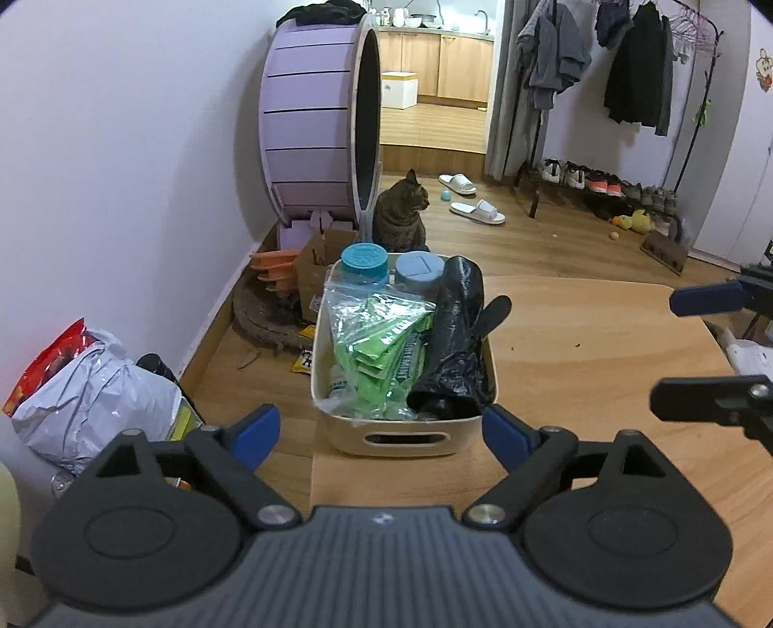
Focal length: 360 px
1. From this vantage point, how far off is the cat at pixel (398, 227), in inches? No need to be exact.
45 inches
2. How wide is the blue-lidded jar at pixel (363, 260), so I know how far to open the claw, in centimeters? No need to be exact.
4 centimeters
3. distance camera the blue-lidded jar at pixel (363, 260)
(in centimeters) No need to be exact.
33 centimeters
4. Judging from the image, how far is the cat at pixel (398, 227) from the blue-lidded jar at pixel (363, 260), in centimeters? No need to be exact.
86 centimeters
